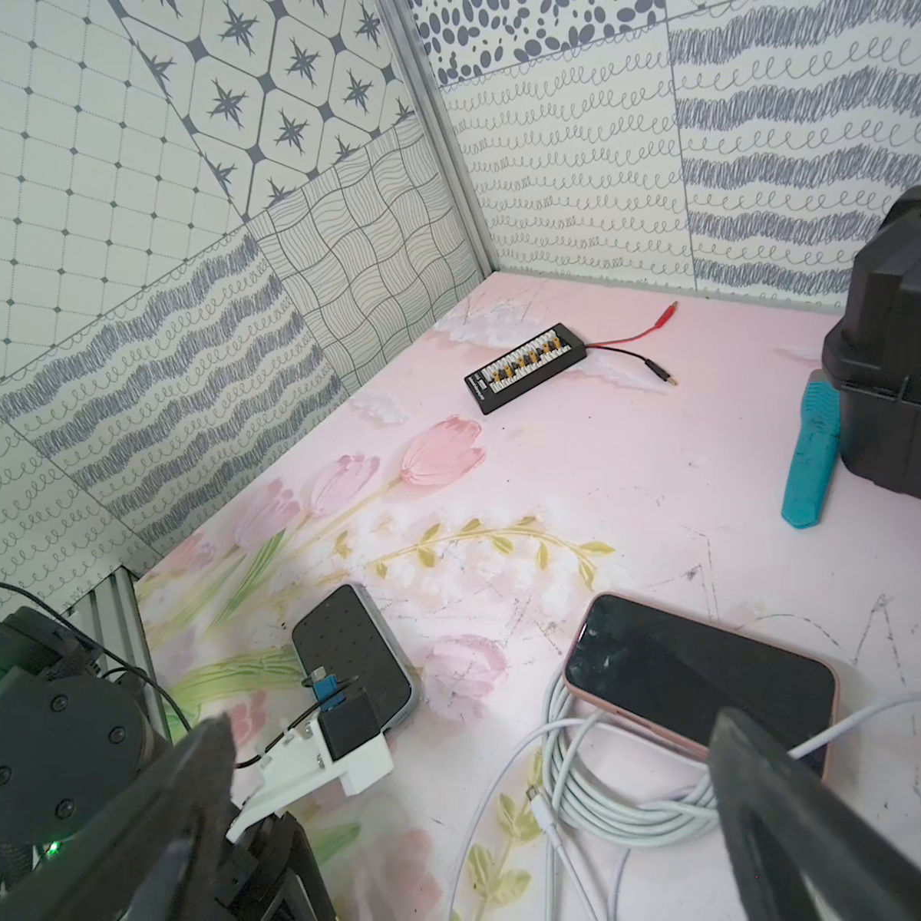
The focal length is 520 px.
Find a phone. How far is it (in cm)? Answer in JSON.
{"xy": [658, 666], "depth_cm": 33.2}
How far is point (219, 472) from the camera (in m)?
0.763
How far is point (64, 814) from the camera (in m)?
0.205
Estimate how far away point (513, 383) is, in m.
0.617
